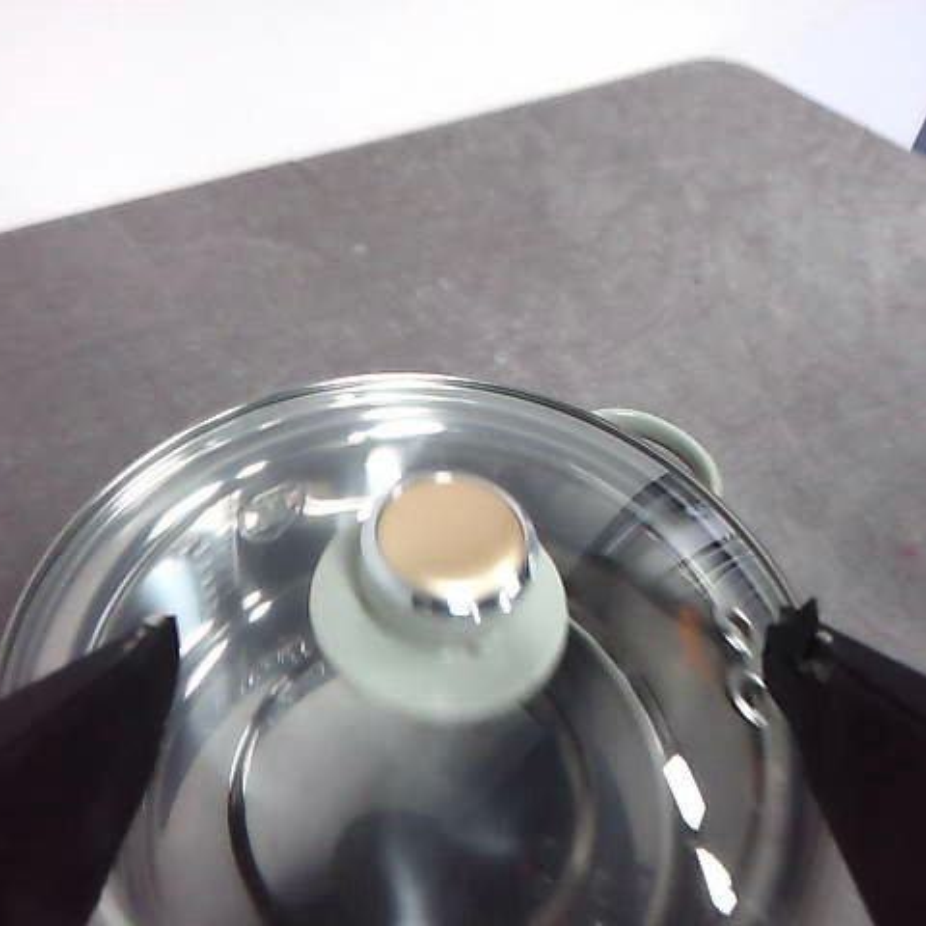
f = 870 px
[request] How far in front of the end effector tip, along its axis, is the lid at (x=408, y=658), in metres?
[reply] 0.082 metres from the fingertips.
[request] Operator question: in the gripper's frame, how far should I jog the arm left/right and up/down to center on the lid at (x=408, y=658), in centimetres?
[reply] To line the gripper up with the lid at (x=408, y=658) in its own frame, it should move 1.8 centimetres to the left and 5.7 centimetres down.
